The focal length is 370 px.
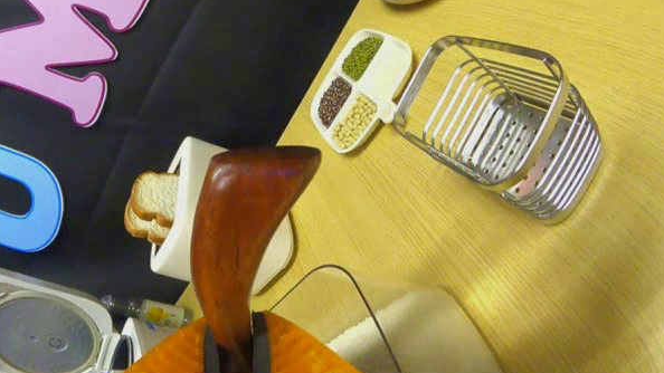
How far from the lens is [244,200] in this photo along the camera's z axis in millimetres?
89

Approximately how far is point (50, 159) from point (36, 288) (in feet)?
1.103

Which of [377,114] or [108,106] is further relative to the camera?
[108,106]

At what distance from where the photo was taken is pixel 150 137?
0.619 m

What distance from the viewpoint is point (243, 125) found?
668mm

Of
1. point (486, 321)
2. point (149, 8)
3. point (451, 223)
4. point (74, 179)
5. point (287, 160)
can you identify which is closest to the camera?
point (287, 160)

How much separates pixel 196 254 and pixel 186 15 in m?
0.596

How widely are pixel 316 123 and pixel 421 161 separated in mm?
198

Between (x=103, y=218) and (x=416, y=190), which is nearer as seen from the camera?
(x=416, y=190)

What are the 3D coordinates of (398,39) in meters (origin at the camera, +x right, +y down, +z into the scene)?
(0.083, -0.179, 0.366)

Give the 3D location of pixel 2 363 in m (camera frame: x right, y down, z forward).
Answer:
(-0.493, 0.363, 0.329)

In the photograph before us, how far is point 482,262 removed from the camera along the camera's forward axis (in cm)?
23.5

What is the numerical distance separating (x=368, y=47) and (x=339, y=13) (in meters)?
0.254

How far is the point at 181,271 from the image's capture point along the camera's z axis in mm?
409

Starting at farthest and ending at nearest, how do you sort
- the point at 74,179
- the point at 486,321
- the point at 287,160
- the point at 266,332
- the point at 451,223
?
the point at 74,179
the point at 451,223
the point at 486,321
the point at 266,332
the point at 287,160

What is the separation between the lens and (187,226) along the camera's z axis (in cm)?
36.4

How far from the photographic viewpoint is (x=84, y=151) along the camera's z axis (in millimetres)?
582

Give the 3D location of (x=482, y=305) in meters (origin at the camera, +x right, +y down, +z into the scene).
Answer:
(0.109, 0.092, 0.221)

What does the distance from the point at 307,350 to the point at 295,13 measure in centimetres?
63.3

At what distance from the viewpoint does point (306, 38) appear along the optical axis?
61.7cm

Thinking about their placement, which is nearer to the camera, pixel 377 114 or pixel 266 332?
pixel 266 332

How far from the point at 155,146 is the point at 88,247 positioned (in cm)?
34.0

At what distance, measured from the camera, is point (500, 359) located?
18.9 centimetres
